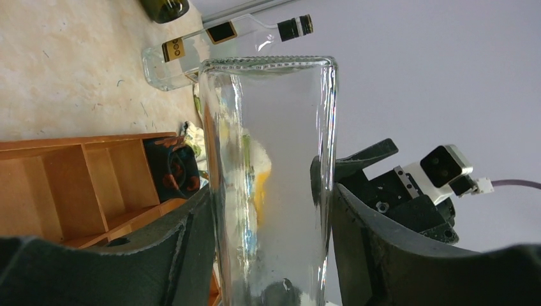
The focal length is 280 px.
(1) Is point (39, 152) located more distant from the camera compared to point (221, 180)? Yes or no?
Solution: Yes.
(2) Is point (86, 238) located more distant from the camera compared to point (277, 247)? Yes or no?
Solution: Yes.
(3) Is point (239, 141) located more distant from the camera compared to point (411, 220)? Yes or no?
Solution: No.
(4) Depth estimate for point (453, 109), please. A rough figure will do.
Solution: ~75 cm.
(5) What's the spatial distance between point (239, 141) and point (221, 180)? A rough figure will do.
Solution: ~2 cm.
